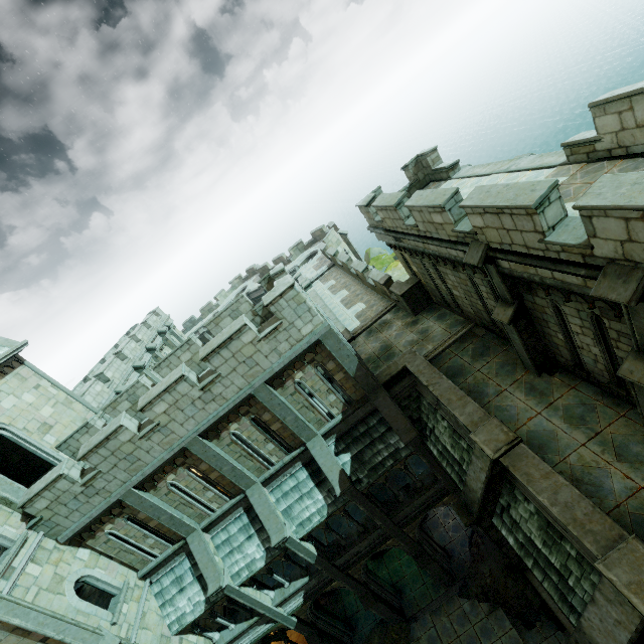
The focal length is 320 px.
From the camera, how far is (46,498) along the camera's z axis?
37.5 feet

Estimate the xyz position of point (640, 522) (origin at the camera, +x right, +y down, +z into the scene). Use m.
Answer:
(6.33, 3.99, 6.40)

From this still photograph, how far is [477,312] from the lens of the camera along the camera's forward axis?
40.3 ft

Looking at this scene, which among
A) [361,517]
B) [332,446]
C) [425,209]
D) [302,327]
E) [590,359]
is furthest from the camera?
[361,517]

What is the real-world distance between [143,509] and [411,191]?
690 inches

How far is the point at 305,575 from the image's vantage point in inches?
558

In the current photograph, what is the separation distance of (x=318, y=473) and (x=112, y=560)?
30.3 feet

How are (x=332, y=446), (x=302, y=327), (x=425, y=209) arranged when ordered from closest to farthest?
(x=425, y=209) < (x=302, y=327) < (x=332, y=446)

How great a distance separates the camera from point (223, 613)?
52.2 ft

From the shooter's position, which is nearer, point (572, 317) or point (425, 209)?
point (572, 317)

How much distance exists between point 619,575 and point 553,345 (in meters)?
5.38

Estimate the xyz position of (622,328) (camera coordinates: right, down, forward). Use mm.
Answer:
(6012, 131, 6445)

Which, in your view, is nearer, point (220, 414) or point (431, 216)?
point (431, 216)

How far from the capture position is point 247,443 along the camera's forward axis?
42.8ft

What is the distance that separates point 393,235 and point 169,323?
26.0 meters

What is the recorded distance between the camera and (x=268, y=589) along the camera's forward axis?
14.5 metres

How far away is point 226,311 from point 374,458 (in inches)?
344

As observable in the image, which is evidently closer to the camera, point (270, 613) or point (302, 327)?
point (302, 327)

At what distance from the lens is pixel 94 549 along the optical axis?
13.0 metres

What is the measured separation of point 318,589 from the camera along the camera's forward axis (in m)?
14.3

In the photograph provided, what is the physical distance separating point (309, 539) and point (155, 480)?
6.78 metres

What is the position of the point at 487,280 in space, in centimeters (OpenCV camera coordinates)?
(505, -127, 982)

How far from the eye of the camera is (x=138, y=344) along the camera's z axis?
25.4 m
